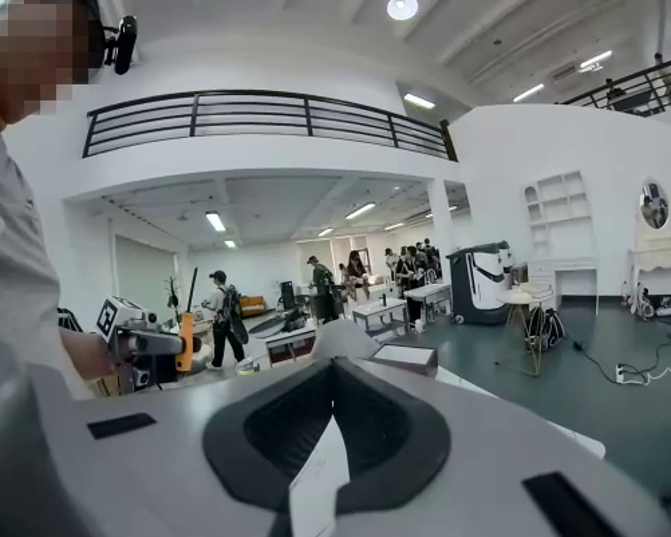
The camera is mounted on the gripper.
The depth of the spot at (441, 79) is 354 centimetres.
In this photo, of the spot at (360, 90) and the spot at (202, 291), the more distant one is the spot at (202, 291).
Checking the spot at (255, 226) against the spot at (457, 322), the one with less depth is the spot at (457, 322).
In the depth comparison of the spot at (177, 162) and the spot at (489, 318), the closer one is the spot at (177, 162).
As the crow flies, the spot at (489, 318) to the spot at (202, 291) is 684 centimetres.
